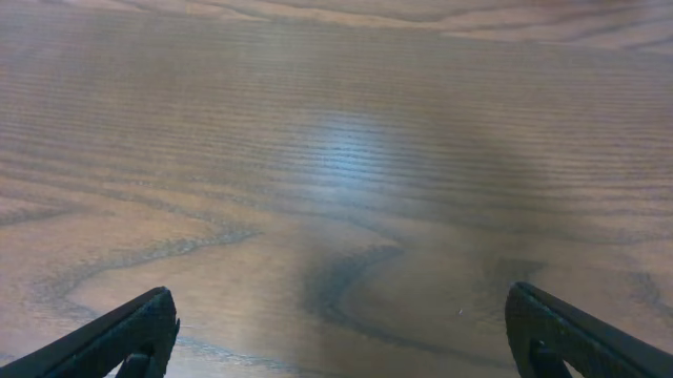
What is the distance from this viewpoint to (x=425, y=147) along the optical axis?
219mm

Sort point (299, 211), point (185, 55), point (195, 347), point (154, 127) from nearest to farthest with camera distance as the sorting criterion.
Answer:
1. point (195, 347)
2. point (299, 211)
3. point (154, 127)
4. point (185, 55)

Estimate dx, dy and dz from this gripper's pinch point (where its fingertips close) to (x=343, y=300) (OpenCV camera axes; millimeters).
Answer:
(5, 24, 81)

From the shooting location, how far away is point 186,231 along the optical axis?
192 millimetres

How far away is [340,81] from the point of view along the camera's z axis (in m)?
0.245

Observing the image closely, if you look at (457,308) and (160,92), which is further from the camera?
(160,92)

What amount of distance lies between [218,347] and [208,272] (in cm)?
3.8

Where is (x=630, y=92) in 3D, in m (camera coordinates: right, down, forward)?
(0.213, -0.068, 0.242)

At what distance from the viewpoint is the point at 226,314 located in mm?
172

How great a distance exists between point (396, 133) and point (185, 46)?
0.575 ft

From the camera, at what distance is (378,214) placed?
198 millimetres

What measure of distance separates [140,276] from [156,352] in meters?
0.110

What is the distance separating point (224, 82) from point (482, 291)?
213mm

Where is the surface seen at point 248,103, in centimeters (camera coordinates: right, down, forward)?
(-5.8, -5.8, 23.5)

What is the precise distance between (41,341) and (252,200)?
12.2 centimetres

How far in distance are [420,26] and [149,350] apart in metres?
0.279

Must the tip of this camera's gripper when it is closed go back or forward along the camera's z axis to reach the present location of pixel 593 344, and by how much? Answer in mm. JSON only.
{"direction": "back", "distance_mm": 31}

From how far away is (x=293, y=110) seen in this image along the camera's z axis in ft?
0.762

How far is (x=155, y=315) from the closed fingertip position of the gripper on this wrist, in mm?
46

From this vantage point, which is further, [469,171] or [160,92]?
[160,92]

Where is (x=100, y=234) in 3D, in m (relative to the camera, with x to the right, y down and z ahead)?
(-0.131, 0.027, 0.190)

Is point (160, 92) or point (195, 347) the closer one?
point (195, 347)

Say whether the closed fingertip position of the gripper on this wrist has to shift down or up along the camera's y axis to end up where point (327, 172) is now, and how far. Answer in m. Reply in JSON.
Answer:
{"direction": "up", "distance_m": 0.044}

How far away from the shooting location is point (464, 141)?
222mm

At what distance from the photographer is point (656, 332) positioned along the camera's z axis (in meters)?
0.169

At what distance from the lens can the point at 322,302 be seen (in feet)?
0.575

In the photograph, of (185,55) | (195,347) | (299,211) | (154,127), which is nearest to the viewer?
(195,347)
